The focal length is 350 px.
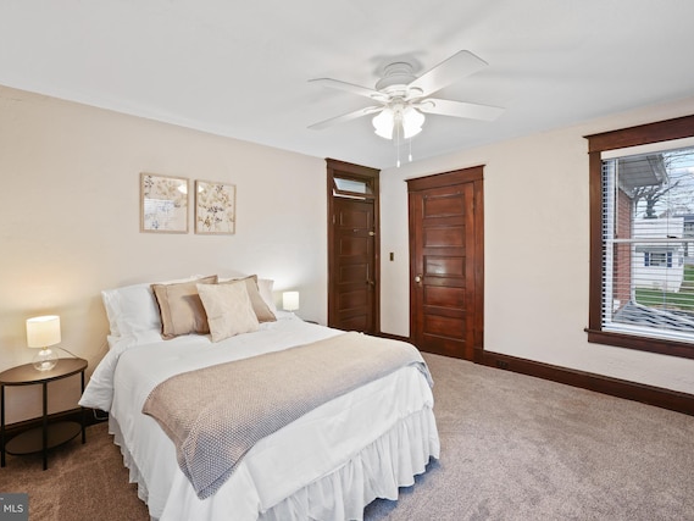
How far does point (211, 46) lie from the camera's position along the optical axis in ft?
6.45

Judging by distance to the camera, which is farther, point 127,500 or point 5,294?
point 5,294

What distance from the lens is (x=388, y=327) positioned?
16.1 ft

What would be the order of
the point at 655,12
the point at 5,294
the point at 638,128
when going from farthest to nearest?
the point at 638,128 → the point at 5,294 → the point at 655,12

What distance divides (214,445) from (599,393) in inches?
135

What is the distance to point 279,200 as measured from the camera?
3.90 meters

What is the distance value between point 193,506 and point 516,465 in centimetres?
188

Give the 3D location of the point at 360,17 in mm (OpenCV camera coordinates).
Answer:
(63, -1215, 1734)

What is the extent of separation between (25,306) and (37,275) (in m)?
0.23

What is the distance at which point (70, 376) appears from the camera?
233 centimetres

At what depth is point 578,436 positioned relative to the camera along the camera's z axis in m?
2.51

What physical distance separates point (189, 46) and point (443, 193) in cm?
316

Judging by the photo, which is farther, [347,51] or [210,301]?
[210,301]

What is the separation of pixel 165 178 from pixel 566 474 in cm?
361

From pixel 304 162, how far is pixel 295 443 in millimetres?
3330

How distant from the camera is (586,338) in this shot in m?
3.33

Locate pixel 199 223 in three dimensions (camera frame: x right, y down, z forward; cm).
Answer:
(-140, -35, 322)

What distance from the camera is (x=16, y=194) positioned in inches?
91.1

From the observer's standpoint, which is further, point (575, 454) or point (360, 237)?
point (360, 237)

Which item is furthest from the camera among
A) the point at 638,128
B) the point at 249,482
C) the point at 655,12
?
the point at 638,128

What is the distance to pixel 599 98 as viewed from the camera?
2775mm

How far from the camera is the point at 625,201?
3.15 metres

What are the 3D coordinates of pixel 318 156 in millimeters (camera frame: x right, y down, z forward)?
(-357, -1282, 4267)
